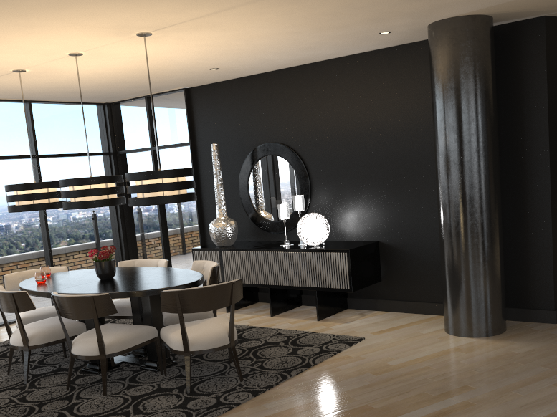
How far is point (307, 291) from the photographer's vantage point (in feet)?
24.2

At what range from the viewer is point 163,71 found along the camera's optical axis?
22.5ft

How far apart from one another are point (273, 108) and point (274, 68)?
46 cm

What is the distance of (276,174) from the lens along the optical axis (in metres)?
7.47

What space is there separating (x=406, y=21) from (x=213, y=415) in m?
3.49

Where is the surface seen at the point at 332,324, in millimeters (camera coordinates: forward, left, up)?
(6359, -554, -1185)

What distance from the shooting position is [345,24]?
528cm

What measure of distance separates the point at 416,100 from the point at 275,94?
70.1 inches

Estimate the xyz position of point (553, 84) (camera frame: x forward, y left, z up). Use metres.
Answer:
(5.56, -2.42, 1.10)

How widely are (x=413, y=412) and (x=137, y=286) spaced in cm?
241

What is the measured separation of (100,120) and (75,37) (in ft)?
13.7

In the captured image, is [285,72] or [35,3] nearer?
[35,3]

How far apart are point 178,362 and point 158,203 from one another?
1.50m

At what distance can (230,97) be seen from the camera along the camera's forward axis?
780 centimetres

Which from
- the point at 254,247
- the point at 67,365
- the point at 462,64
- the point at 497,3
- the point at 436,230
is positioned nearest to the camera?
the point at 497,3

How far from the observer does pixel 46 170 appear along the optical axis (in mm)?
8418

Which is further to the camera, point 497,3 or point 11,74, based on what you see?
point 11,74

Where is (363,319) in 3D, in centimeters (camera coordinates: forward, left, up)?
(645, -88, -115)

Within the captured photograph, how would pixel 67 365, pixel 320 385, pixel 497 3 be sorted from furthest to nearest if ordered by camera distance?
pixel 67 365 > pixel 497 3 > pixel 320 385

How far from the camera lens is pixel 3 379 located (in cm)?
547

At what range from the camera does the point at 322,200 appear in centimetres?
712

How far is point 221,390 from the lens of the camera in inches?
183

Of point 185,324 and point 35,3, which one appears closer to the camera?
point 35,3
